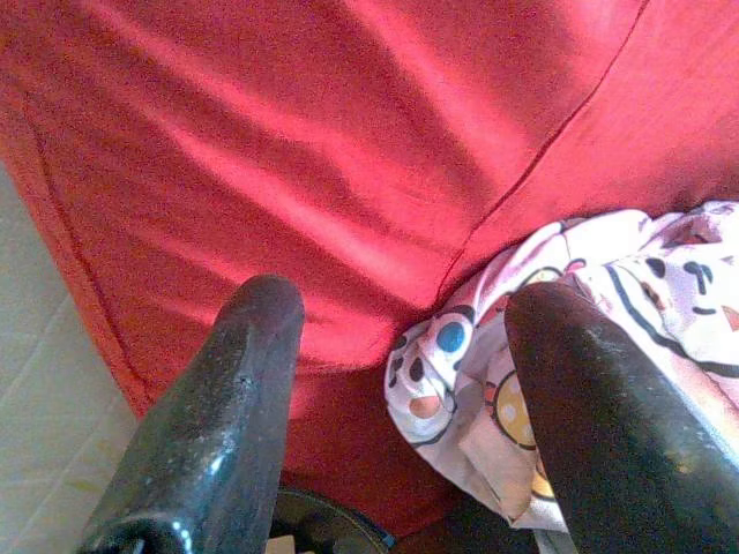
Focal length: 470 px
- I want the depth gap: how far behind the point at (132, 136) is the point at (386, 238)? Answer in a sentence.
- Along the optical axis, the point at (386, 238) is offset behind the point at (132, 136) by 11.1 cm.
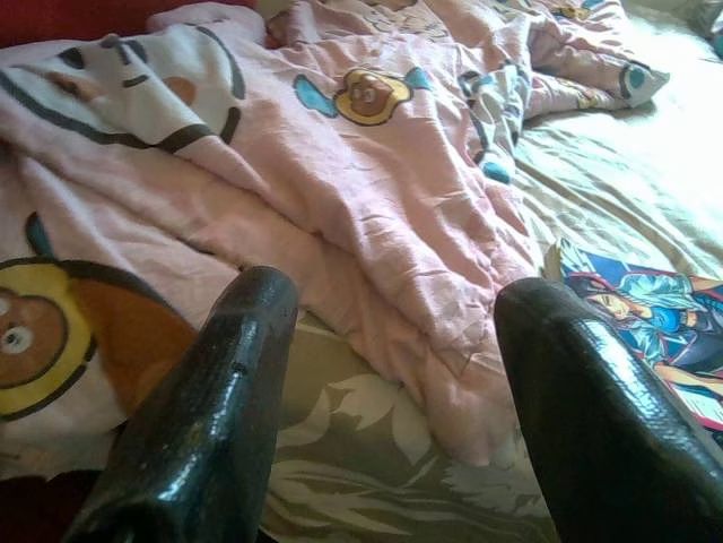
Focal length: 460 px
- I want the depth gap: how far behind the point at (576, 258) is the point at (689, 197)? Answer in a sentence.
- Along the optical axis, the point at (689, 197) is offset behind the point at (576, 258) by 14.3 cm.
